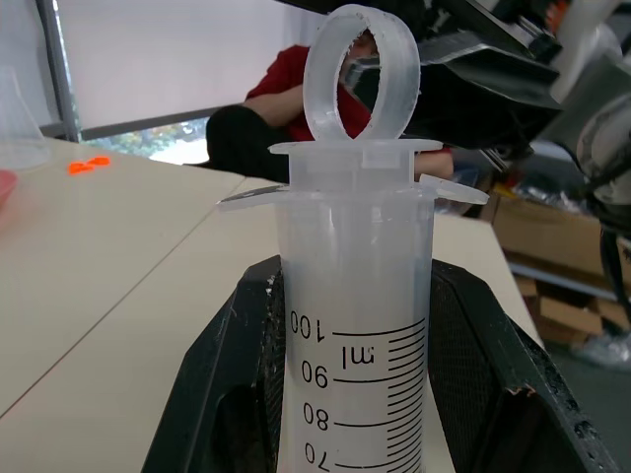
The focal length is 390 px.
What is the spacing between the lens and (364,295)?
78 mm

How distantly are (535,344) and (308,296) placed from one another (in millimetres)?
43

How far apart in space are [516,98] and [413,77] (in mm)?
34

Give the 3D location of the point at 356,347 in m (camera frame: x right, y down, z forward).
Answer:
(0.008, 0.022, 0.080)

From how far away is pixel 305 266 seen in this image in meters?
0.08

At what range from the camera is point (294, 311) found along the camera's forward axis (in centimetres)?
8.7

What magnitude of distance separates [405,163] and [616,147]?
7.02 inches

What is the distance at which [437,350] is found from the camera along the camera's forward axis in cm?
8.4

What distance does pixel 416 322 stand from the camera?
83mm

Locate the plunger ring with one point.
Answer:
[362, 68]

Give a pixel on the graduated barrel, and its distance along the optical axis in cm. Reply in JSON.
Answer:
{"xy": [357, 334], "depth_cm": 7.9}

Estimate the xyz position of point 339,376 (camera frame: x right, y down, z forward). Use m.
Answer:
(0.005, 0.029, 0.082)

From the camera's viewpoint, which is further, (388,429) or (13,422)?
(13,422)

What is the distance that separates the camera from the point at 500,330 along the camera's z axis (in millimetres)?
66

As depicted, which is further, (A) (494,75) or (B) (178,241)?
(B) (178,241)

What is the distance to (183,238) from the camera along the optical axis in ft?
1.44

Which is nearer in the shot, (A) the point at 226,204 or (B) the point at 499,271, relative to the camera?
(A) the point at 226,204

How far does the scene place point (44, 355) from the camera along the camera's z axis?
28.0 cm

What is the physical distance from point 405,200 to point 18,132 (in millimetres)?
640
